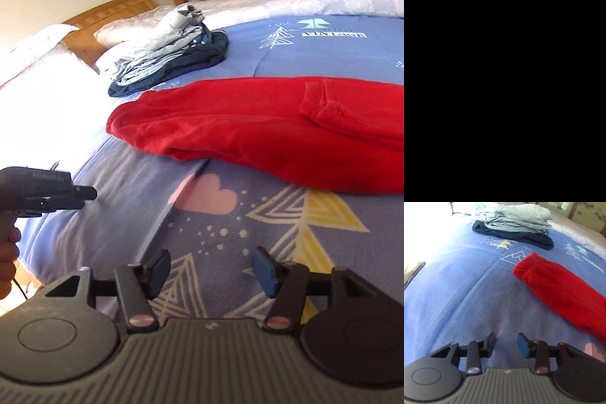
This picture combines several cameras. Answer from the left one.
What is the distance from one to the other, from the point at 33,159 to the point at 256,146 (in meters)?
0.833

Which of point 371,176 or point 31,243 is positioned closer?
point 371,176

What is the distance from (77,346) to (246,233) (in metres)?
0.165

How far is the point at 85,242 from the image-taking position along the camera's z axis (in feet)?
0.879

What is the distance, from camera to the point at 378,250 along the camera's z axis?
0.137m

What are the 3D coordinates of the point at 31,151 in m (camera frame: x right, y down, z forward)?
(-0.635, -0.186, 0.677)

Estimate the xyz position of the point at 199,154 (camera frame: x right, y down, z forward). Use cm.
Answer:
(-0.3, -5.4, 26.1)

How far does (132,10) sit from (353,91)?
173.1 centimetres

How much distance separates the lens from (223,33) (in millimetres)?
563

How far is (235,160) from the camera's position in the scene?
236 millimetres

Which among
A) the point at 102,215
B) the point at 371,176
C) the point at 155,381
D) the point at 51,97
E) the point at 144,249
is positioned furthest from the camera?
the point at 51,97

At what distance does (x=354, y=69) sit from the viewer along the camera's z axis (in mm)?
283

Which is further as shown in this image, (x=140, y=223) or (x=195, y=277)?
(x=140, y=223)

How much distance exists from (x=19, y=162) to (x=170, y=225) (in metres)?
0.777

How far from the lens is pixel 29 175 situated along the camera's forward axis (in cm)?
18.8

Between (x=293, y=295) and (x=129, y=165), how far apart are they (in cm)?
32.0

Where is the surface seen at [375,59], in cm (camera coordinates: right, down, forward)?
(32.7, -26.9, 28.1)

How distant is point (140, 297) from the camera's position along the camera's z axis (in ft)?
0.234

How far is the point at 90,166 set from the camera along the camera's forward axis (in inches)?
15.98

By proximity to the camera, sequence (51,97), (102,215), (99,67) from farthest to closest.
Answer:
1. (99,67)
2. (51,97)
3. (102,215)

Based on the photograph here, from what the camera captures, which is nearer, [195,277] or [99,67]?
[195,277]

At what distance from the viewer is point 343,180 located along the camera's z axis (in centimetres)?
16.8

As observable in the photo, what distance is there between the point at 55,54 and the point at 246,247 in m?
1.052
